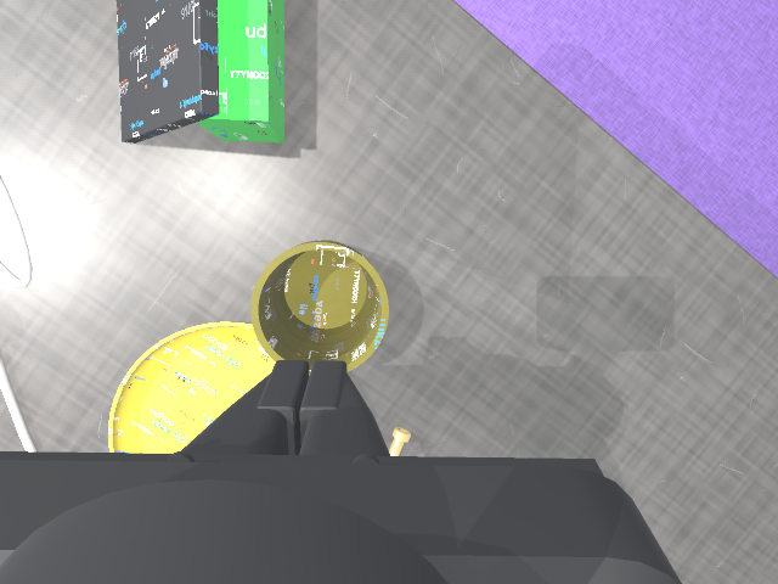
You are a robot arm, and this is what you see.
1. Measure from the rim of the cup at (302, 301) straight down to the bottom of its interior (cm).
9.4
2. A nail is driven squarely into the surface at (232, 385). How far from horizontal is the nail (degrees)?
90
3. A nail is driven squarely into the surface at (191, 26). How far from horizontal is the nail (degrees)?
34
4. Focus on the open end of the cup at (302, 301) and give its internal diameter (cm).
6.3
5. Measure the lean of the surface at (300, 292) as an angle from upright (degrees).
90
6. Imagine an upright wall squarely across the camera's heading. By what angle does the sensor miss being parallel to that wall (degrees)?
81
